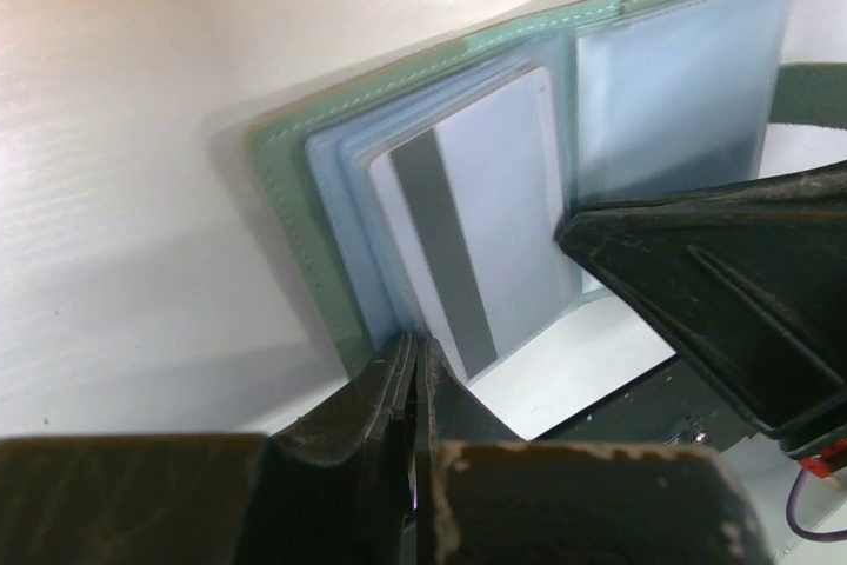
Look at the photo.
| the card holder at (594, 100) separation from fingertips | 88mm |
